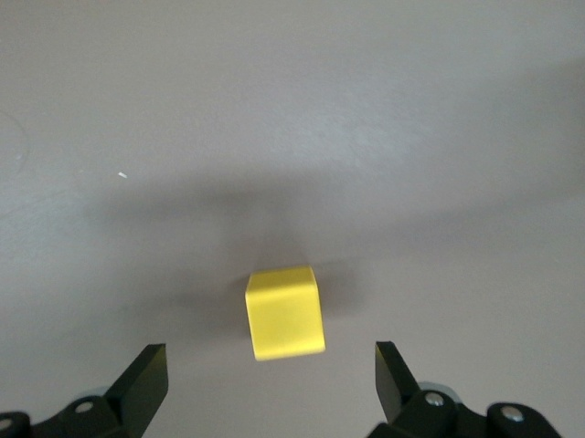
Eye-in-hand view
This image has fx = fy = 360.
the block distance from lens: 245 mm
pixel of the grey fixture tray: not in the image
